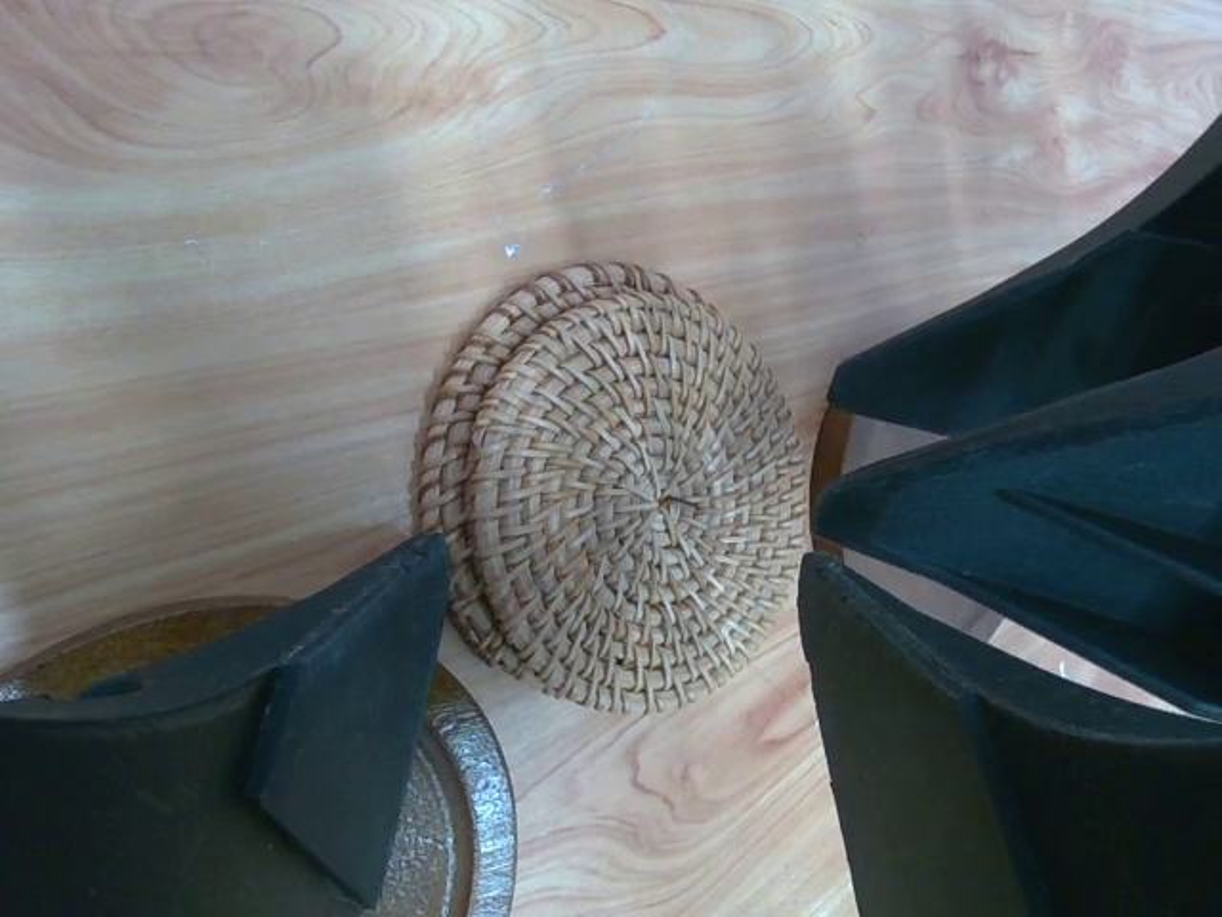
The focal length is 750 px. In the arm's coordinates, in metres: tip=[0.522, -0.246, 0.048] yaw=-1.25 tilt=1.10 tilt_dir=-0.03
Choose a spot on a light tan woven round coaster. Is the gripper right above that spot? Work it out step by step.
Light tan woven round coaster: at (638, 486)
Spot straight below the gripper: (576, 556)
Error right in the picture ≈ 0.016 m
Error up in the picture ≈ 0.017 m
Picture right, in the arm's axes = (cos(yaw), sin(yaw)) = (cos(-1.25), sin(-1.25)) = (0.315, -0.949)
Picture up, in the arm's axes = (-sin(yaw), cos(yaw)) = (0.949, 0.315)
Move = error right × picture right + error up × picture up = 0.016 × (0.315, -0.949) + 0.017 × (0.949, 0.315) = (0.021, -0.010) m
New position = tip + move = (0.522, -0.246) + (0.021, -0.010) = (0.543, -0.256) m
Distance to move = √(0.021² + (-0.010)²) = 0.023 m
Lined up (within 0.02 m)? 0.023 ≥ 0.02, so no
